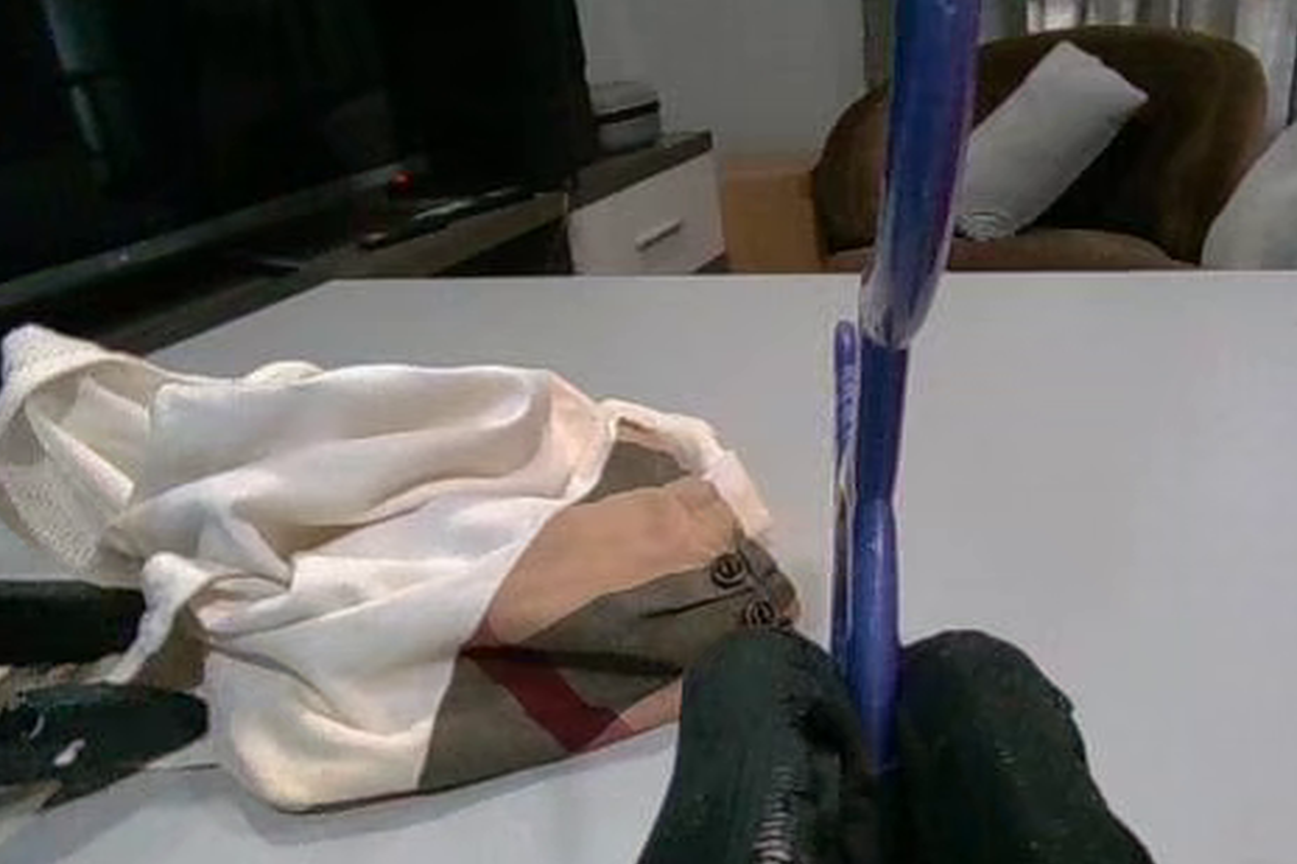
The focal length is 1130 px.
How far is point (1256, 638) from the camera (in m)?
0.336
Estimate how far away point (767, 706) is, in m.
0.078
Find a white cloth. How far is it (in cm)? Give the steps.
Position in the image: (334, 524)
Endpoints: (345, 797), (381, 368)
Span in the image = sqrt((381 - 345)^2 + (797 - 368)^2) = 431 px
Actual span ≈ 12.7 cm
Depth = focal length * actual span / span in the image = 1130 * 12.7 / 431 = 33.3 cm
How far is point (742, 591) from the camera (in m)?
0.340
